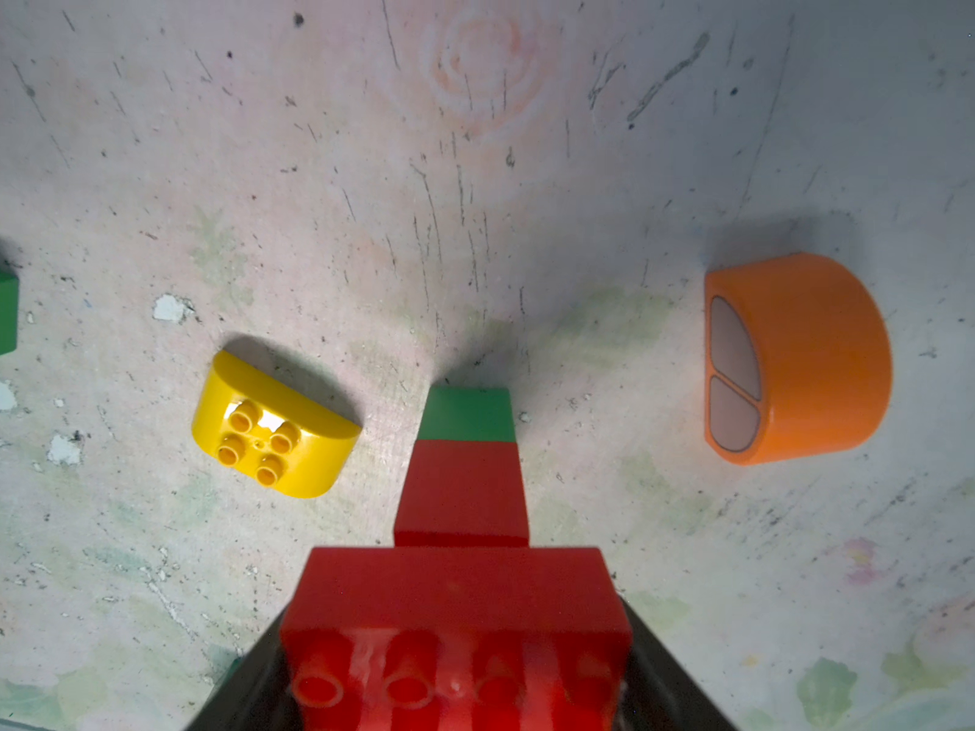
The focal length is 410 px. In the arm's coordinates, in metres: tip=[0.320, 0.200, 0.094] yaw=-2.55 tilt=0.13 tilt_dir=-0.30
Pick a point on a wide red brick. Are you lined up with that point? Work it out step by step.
Wide red brick: at (456, 601)
Where the gripper would land: (463, 430)
Gap right in the picture ≈ 0.003 m
Gap up in the picture ≈ 0.024 m (as if seen from straight overhead; perspective puts the point's pixel below the landing spot)
Picture right, in the arm's axes = (cos(yaw), sin(yaw)) = (cos(-2.55), sin(-2.55)) = (-0.830, -0.558)
Picture up, in the arm's axes = (-sin(yaw), cos(yaw)) = (0.558, -0.830)
Move = gap right × picture right + gap up × picture up = 0.003 × (-0.830, -0.558) + 0.024 × (0.558, -0.830) = (0.011, -0.022) m
Target = tip + move = (0.320, 0.200) + (0.011, -0.022) = (0.331, 0.178) m
Length of the move = √(0.011² + (-0.022)²) = 0.025 m
Lined up (within 0.02 m)? 0.025 ≥ 0.02, so no
